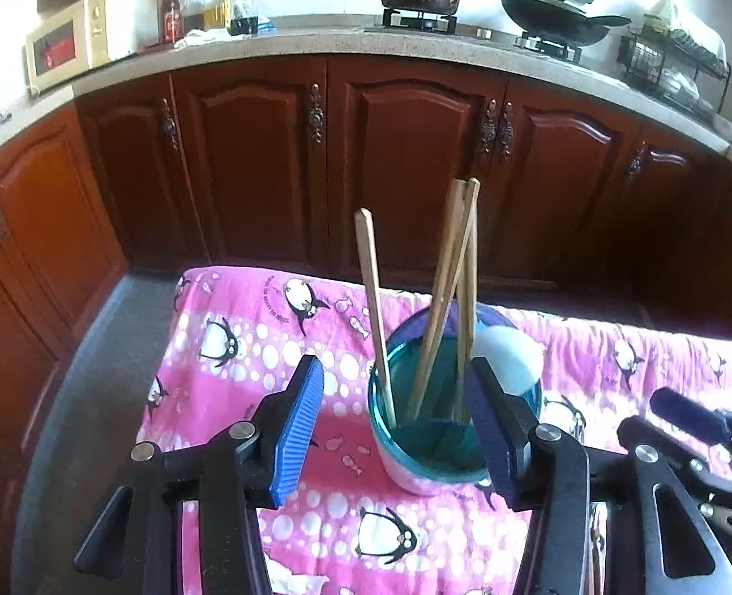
What's the z-distance of point 508,459 from the camera? In inches, please. Round it.
3

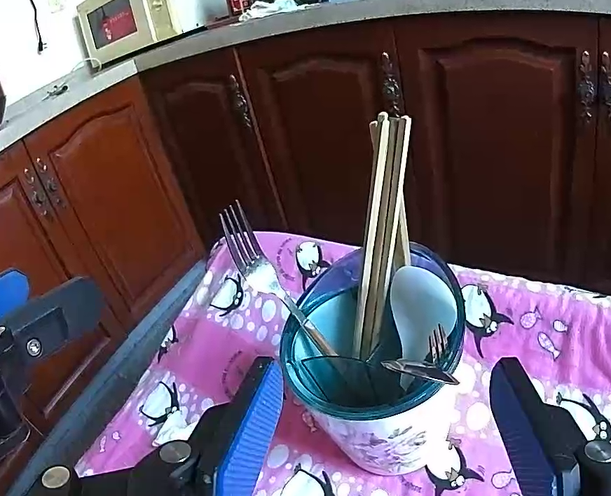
What's the z-distance of point 561,302 from the camera? In inches, please. Round it.
13

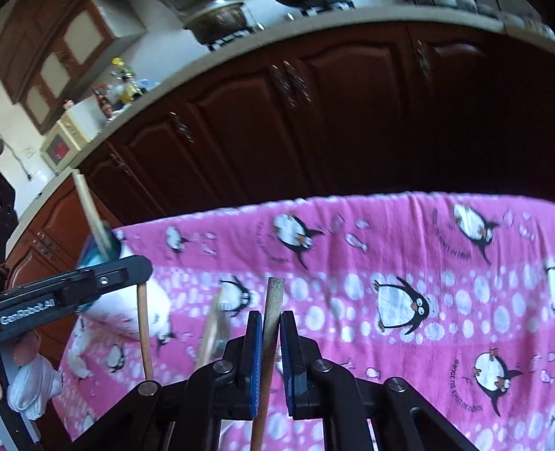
What's the z-distance of point 436,348 from the camera? In inches, please. Round it.
6

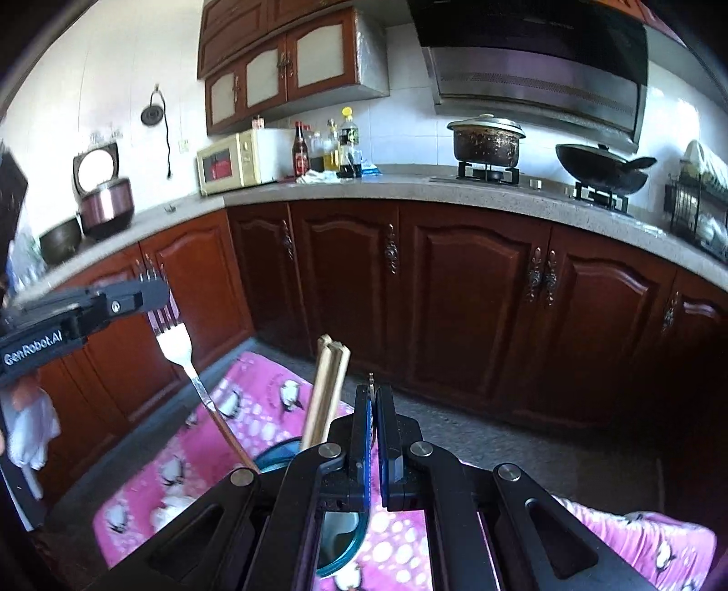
What's the z-distance of point 257,283 from the camera? In inches, please. Round it.
47

